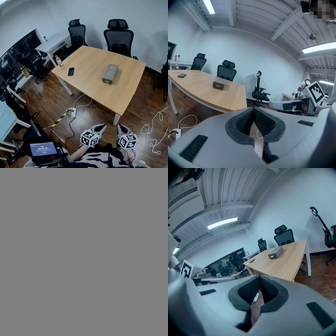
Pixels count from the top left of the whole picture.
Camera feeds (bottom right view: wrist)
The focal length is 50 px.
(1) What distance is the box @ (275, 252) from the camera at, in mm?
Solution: That's 526 millimeters.
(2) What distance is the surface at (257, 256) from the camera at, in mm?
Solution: That's 1192 millimeters.
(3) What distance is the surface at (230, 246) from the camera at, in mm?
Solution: That's 3050 millimeters.
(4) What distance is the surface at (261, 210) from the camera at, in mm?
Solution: That's 1697 millimeters.
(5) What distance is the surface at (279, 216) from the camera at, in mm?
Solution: That's 1280 millimeters.
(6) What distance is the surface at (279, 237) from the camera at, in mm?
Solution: That's 1186 millimeters.
